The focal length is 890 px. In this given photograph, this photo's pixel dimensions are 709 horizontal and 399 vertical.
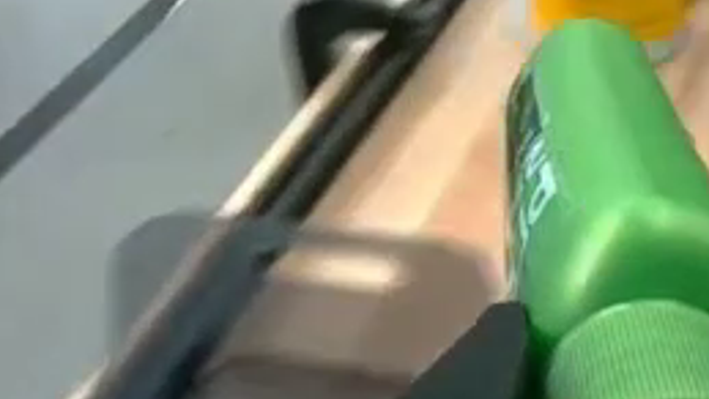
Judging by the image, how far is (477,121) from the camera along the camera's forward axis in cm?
47.5

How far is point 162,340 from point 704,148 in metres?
0.270

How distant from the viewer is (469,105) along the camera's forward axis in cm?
48.5

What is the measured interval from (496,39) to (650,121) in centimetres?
40.9

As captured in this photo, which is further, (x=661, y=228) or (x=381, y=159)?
(x=381, y=159)

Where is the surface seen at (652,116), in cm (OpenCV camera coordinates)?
(4.2, -1.2, 12.0)

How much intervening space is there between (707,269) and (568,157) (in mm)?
26

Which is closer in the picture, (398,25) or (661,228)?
(661,228)

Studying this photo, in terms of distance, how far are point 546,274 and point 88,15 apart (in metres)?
2.400

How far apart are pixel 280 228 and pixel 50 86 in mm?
1986

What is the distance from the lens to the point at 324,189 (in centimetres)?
46.4

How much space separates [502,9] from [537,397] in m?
0.467

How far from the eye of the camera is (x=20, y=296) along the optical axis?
178.7 centimetres

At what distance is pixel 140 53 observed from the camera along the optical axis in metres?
2.240

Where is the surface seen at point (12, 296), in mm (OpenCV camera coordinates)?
(-607, 178, 1791)

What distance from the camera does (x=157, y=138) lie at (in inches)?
79.36

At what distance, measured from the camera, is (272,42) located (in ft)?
7.127

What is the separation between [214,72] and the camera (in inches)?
84.13

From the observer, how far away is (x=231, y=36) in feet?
7.274

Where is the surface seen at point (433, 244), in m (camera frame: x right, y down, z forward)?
(0.030, 0.016, 0.320)
